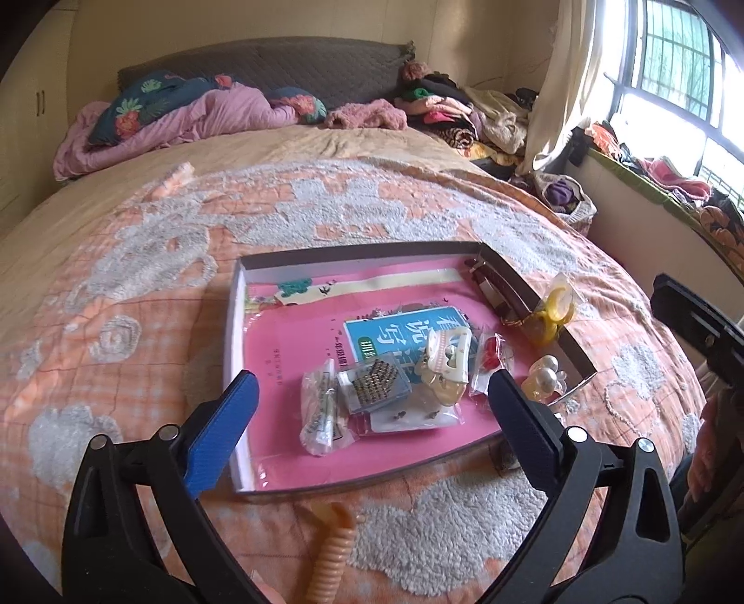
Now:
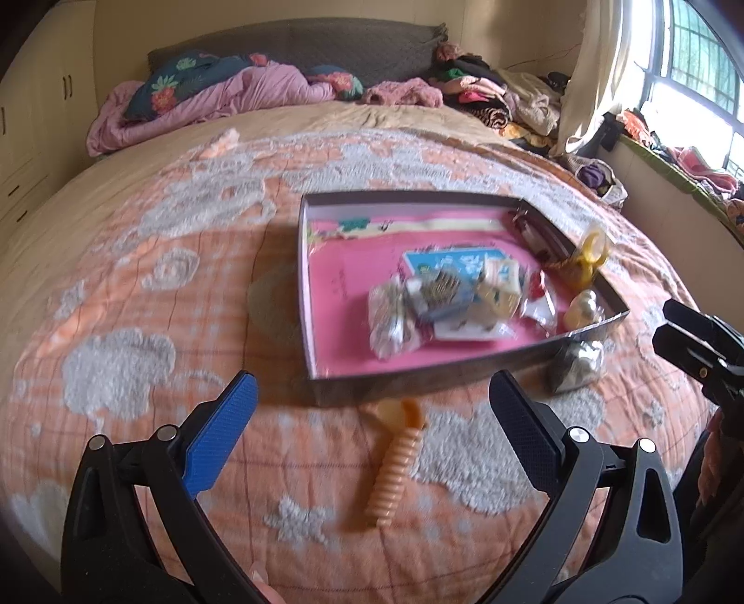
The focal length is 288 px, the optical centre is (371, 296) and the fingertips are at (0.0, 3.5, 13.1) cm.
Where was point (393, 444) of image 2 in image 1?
[326, 542]
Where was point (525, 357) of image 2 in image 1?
[472, 443]
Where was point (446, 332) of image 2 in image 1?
[383, 423]
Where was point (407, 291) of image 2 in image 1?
[339, 384]
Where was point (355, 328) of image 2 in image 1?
[288, 419]
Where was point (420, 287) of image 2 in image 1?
[353, 379]
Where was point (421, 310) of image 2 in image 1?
[353, 407]
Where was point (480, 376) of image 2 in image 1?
[420, 467]
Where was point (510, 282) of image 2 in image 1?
[456, 365]
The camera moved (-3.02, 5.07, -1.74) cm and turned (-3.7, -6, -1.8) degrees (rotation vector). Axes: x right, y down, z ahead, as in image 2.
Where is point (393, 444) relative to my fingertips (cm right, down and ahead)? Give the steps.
In image 1: (326, 542)
Lens distortion: too large to triangulate
Depth by eye ≈ 15.1 cm
Right of the camera ≈ 1.3 cm
Down from the camera ≈ 8.7 cm
Offset = (right, down, depth) - fingertips = (1.3, 8.7, 15.1) - (0.0, 3.5, 13.1) = (1.3, 5.2, 2.0) cm
Between the fingers? no
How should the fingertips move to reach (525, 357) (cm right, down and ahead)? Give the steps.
In image 1: (472, 443)
Lens distortion: too large to triangulate
Depth by eye ≈ 18.1 cm
Right of the camera ≈ 11.1 cm
Down from the camera ≈ 4.4 cm
Offset = (right, down, depth) - fingertips = (11.1, 4.4, 18.1) - (0.0, 3.5, 13.1) = (11.1, 0.9, 5.0) cm
Between the fingers? no
